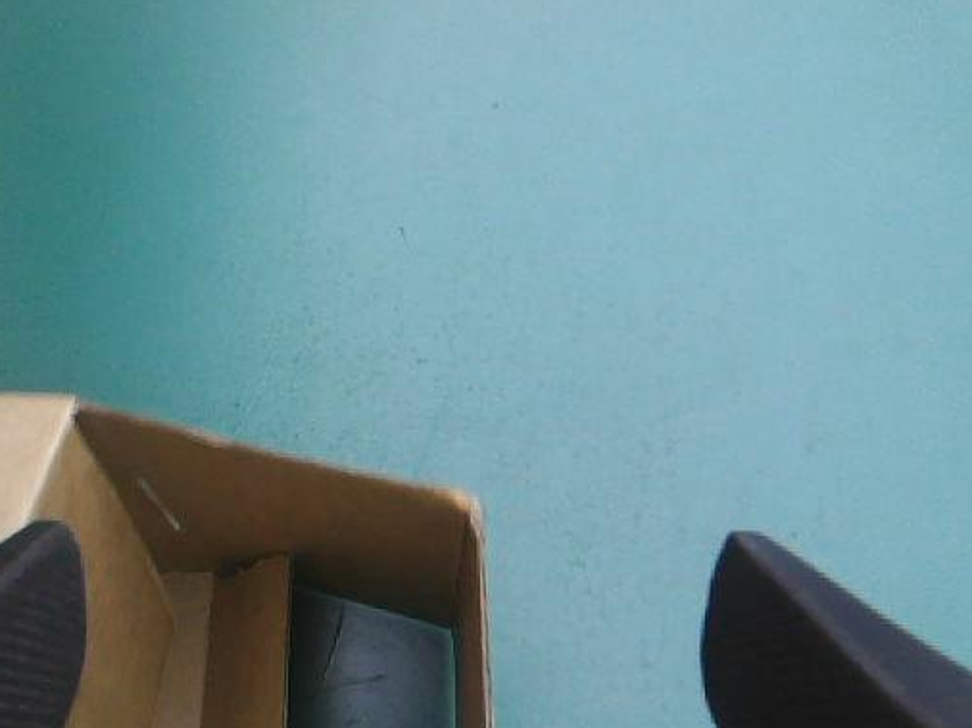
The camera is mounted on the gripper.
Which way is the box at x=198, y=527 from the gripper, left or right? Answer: Left, that's it.
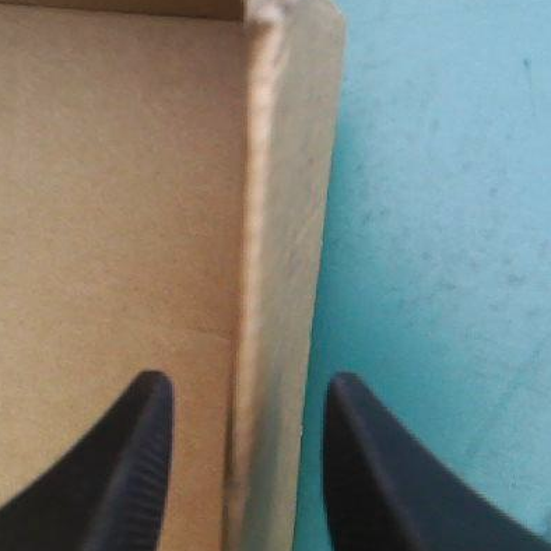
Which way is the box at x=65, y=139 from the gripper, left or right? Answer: Left, that's it.
